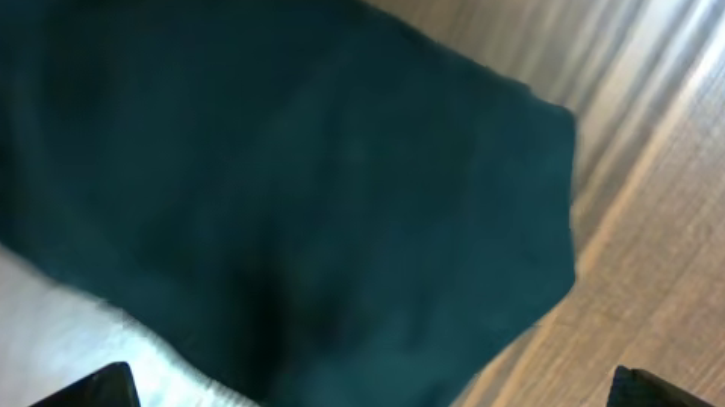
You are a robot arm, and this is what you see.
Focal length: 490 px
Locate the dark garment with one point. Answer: [253, 165]
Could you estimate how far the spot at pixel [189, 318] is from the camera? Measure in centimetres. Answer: Roughly 17.9 cm.
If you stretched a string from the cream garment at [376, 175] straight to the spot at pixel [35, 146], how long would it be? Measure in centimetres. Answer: I can't find the cream garment in this picture.
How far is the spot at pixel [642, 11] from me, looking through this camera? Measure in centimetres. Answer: 18.5 cm from the camera.
